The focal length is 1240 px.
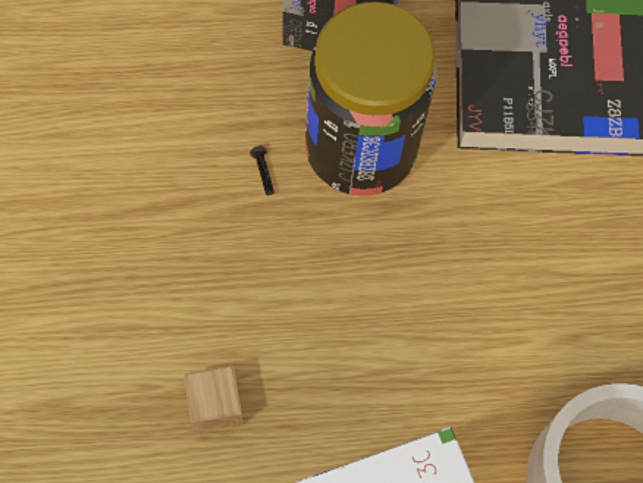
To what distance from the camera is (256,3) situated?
2.736ft

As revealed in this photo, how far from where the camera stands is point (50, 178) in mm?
780

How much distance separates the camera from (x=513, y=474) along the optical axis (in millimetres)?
720

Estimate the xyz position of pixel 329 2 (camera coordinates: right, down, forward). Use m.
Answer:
(0.005, -0.147, 0.764)

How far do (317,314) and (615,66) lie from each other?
0.25 metres

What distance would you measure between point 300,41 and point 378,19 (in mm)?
129

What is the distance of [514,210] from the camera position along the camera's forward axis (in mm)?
784

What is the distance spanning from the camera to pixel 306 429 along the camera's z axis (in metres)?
0.72

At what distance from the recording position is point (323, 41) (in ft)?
2.25

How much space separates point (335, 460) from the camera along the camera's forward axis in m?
0.72

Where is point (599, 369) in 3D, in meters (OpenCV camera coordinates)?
(0.166, 0.076, 0.747)

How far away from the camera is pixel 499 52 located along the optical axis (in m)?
0.80

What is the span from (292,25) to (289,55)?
28 mm
